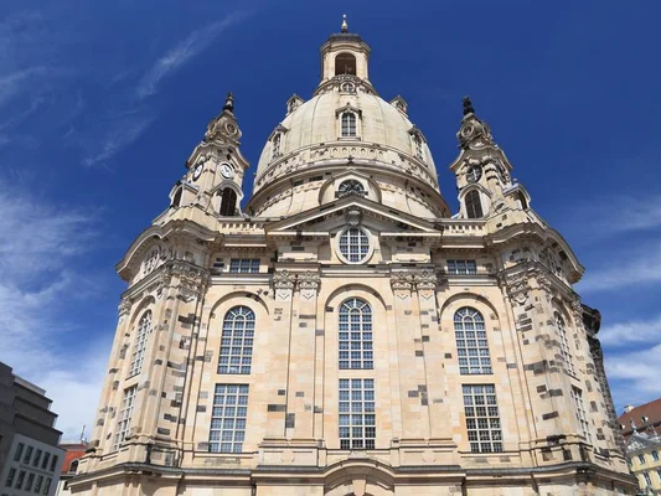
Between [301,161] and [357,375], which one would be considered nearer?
[357,375]

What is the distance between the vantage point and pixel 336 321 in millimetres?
31333

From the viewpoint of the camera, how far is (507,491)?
85.8 feet

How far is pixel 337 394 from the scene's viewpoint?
94.9 ft

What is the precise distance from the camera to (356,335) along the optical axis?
3093 cm

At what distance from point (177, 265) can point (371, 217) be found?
41.9 ft

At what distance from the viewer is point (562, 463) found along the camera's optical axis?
83.7ft

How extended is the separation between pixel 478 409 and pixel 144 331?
818 inches

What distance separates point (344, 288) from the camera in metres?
32.3

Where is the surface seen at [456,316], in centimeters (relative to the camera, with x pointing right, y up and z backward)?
(802, -436, -3219)

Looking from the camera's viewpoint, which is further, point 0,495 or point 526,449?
point 0,495

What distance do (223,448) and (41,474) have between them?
52.2 metres

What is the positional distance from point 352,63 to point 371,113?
52.6 feet

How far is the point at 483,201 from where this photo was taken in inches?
1541

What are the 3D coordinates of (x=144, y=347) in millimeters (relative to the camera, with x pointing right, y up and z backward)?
(-11259, -6045, -31389)

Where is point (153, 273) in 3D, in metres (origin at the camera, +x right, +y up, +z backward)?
(-11.34, -1.62, -33.14)

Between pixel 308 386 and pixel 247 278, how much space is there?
27.9ft

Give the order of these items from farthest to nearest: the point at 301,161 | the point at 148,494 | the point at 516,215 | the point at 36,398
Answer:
the point at 36,398 → the point at 301,161 → the point at 516,215 → the point at 148,494

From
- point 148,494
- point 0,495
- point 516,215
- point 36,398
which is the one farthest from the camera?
point 36,398

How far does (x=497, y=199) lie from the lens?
37053 mm

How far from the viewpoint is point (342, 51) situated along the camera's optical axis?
61.8 metres

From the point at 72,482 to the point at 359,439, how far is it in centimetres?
1646
